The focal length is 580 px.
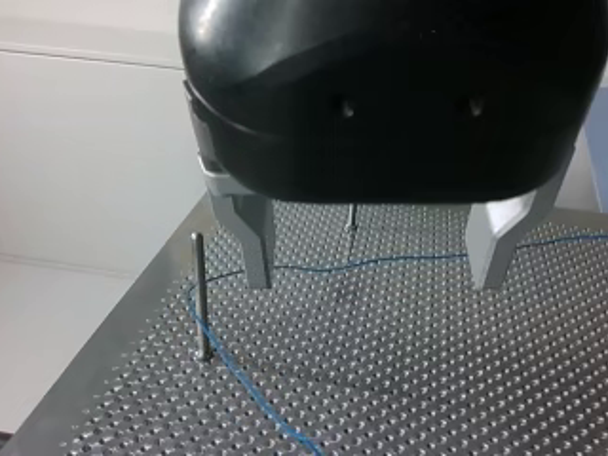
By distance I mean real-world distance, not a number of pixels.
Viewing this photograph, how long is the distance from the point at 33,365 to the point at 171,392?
1101 mm

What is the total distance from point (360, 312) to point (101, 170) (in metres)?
1.190

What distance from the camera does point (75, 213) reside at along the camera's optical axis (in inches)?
69.74

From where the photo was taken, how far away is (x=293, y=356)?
0.641 metres

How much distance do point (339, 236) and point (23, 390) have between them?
1017 mm

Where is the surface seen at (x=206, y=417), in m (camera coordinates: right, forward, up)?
(-0.095, 0.564, -0.185)

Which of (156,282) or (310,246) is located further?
(310,246)

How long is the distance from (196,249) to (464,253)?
1.391 ft

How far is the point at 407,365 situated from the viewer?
63.2 cm

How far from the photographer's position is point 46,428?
0.549 m

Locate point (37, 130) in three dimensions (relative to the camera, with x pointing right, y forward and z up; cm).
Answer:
(-73.9, 165.5, 27.0)

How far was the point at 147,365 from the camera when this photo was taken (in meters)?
0.621

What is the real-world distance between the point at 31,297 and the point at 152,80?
2.493 feet

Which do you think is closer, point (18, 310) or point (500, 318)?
point (500, 318)

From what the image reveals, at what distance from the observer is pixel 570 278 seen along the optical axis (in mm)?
788

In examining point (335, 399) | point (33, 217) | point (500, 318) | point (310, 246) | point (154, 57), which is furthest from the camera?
point (33, 217)

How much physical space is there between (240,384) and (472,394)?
24.4cm

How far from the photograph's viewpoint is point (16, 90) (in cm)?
160.8

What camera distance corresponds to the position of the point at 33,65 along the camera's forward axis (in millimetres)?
1561

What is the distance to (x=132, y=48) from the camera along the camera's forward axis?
152.8 cm

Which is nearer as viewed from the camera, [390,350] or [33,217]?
[390,350]

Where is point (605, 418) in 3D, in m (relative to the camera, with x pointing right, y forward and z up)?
(0.308, 0.574, -0.196)

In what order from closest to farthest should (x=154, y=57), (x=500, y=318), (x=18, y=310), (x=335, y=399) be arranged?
1. (x=335, y=399)
2. (x=500, y=318)
3. (x=154, y=57)
4. (x=18, y=310)
